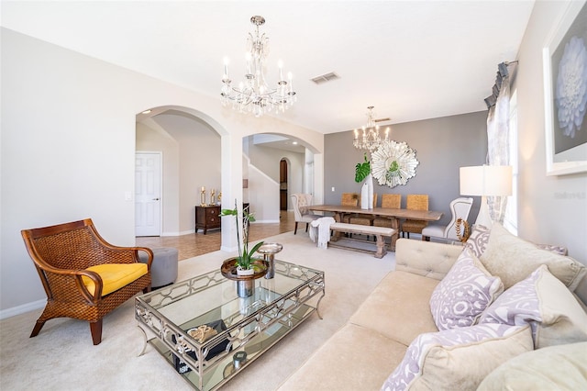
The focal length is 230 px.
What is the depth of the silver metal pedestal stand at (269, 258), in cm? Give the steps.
Endpoints: (276, 242), (265, 278)
Actual span ≈ 36.7 cm
Apparent span = √((276 - 265)² + (278 - 242)²) = 38 px
Distance = focal length · actual span / apparent span = 230 · 36.7 / 38 = 222.1 cm
